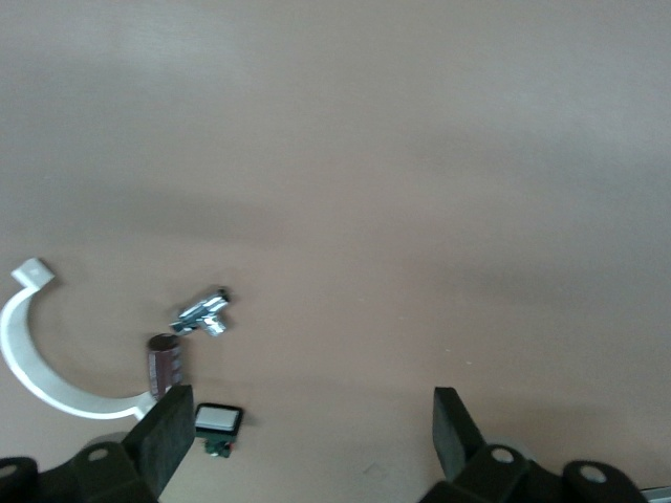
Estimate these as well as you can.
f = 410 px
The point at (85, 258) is 0mm above the tabletop.
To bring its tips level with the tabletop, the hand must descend 212mm.
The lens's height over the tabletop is 342mm.
